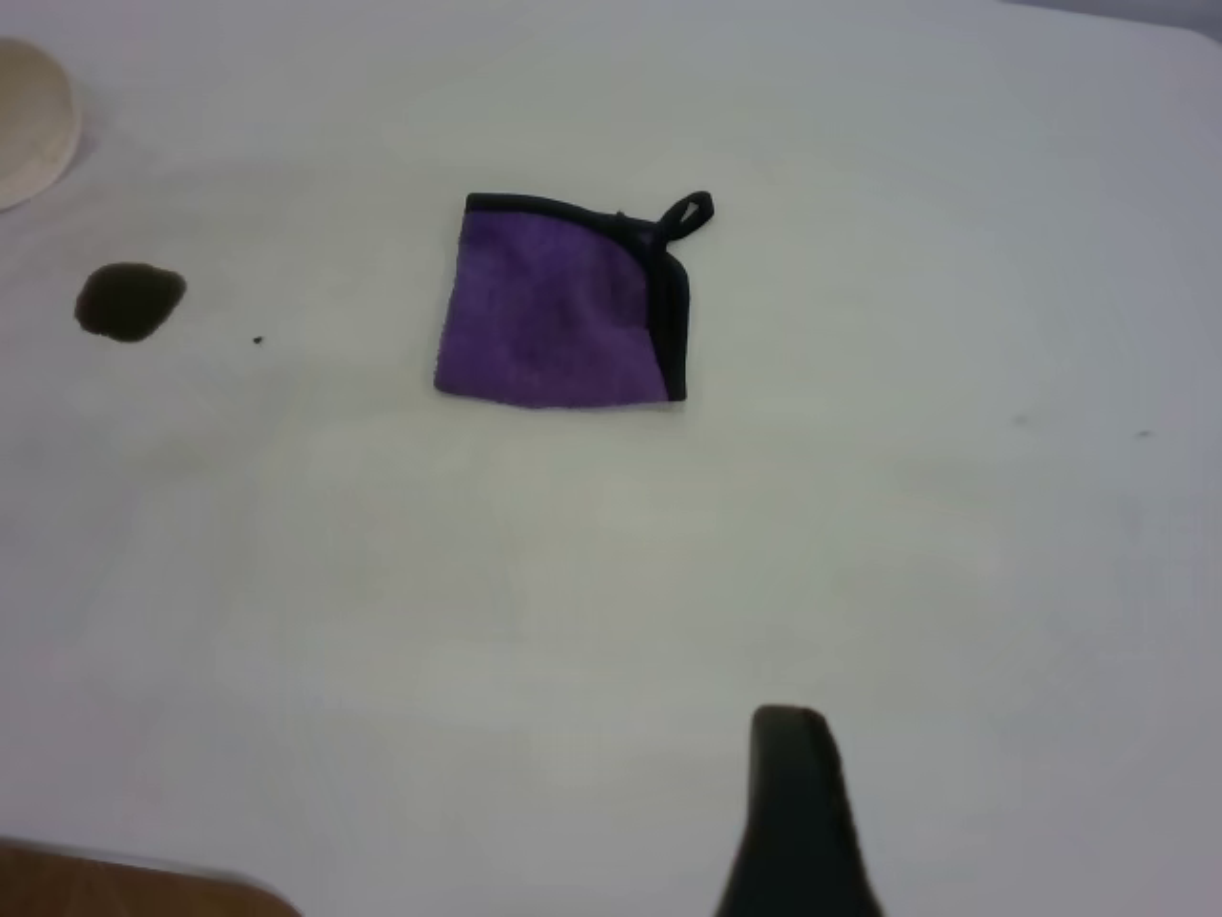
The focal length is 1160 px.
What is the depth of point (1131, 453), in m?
0.560
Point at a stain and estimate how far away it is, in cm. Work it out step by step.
Location: (132, 298)
Edge pixels: (83, 288), (171, 314)
Apparent size = √((171 - 83)² + (314 - 288)²) = 92 px
Actual size ≈ 4.7 cm
Distance = focal length · actual size / apparent size = 1160 · 4.7 / 92 = 59.3 cm
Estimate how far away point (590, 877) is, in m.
0.448
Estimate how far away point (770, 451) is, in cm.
55.2
